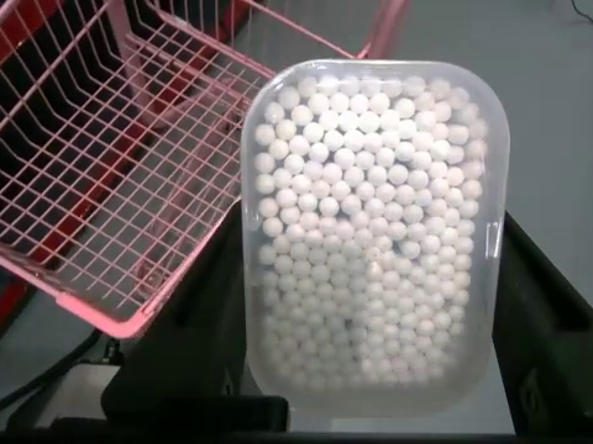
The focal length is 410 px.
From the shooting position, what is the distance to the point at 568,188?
1.181 m

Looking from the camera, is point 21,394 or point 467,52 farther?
point 467,52

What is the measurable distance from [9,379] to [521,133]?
155.5cm

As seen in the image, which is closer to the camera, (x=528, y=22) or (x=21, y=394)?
(x=21, y=394)

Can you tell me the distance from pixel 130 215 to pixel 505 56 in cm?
127.3

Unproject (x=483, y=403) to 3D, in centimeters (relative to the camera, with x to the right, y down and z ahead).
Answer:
(47.0, 46.1, 99.5)

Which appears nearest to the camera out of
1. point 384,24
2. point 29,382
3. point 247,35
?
point 384,24

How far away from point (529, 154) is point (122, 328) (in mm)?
1237

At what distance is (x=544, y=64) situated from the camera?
1305 mm

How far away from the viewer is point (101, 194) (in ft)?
3.704

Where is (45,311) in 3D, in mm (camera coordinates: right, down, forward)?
(-637, 228, 1088)

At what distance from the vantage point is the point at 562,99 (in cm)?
126.9

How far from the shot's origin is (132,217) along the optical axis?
1118mm

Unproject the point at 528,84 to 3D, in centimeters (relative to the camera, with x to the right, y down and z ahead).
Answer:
(75.3, -45.0, 128.1)

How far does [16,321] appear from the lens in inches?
42.45

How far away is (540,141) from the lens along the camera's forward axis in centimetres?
122.4

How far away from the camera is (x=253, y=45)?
1.274 metres

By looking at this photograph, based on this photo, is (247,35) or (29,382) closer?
(29,382)

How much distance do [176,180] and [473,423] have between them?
1014 millimetres

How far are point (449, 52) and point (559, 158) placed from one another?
485 millimetres

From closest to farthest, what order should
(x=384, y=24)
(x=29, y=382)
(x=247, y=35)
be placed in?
(x=384, y=24) → (x=29, y=382) → (x=247, y=35)

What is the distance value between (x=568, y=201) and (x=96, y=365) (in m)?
1.298

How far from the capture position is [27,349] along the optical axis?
41.88 inches
